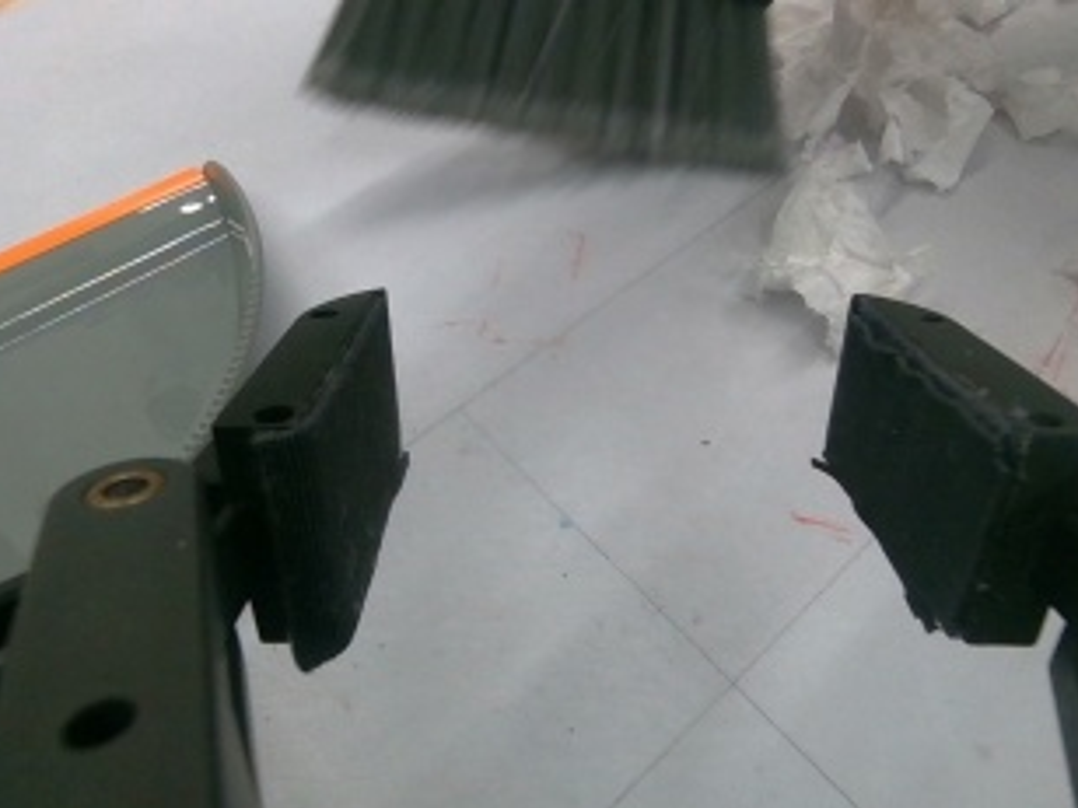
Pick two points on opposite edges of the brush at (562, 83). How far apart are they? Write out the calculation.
True size ≈ 12.9 cm
Opposite edges: (306, 83), (771, 83)
Apparent size = 771 - 306 = 465 px
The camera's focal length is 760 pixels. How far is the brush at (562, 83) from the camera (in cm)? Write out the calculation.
Depth = focal length × true size / apparent size = 760 × 12.9 / 465 = 21.1 cm
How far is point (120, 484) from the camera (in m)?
0.077
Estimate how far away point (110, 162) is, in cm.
25.6
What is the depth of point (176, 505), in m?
0.073
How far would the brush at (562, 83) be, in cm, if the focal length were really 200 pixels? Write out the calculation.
Depth = focal length × true size / apparent size = 200 × 12.9 / 465 = 5.5 cm
